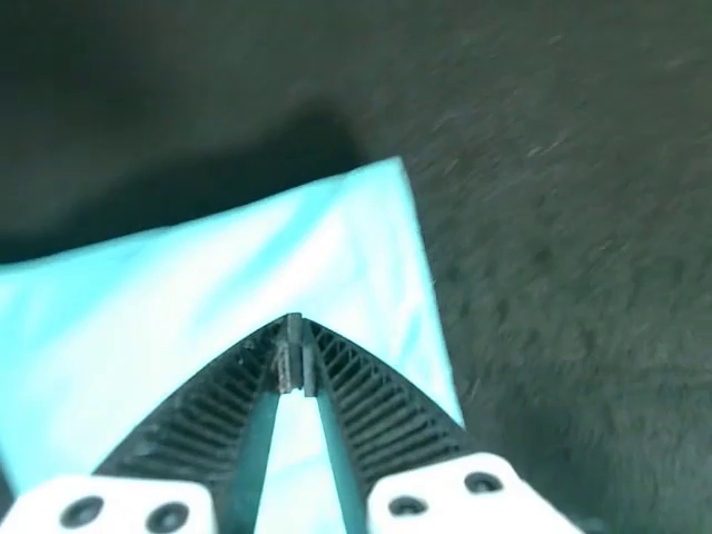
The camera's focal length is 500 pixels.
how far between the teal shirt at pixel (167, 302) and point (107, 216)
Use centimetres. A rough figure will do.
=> Approximately 5 cm
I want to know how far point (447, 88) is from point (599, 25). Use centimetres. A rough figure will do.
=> Approximately 6 cm
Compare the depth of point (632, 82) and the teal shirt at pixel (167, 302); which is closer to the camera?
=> Point (632, 82)
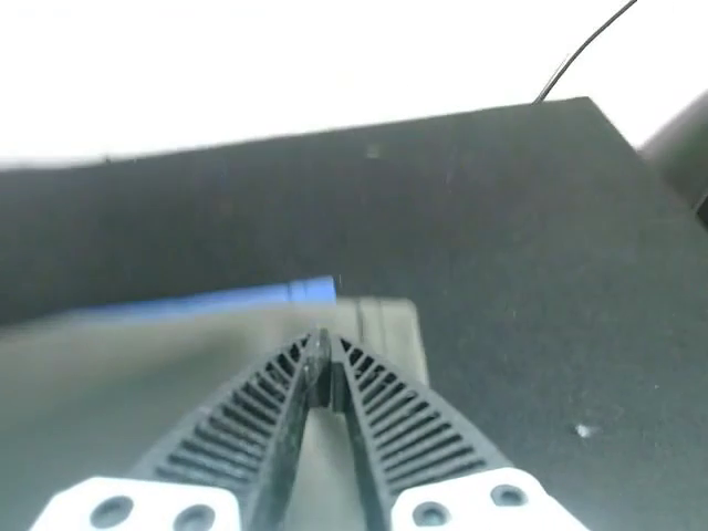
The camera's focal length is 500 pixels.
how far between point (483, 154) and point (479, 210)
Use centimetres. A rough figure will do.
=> Approximately 5 cm
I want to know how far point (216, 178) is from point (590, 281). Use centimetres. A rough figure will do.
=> Approximately 24 cm
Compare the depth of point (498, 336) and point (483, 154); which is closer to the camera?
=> Point (498, 336)
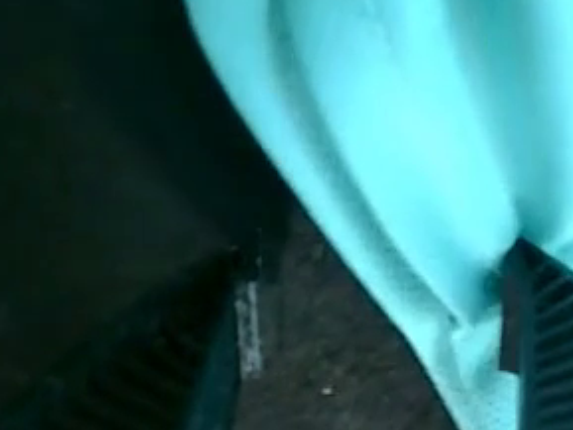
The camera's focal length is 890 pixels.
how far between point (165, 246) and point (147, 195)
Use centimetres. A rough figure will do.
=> Approximately 1 cm
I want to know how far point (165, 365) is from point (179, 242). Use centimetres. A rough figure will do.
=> Approximately 3 cm
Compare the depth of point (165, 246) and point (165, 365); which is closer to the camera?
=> Point (165, 365)
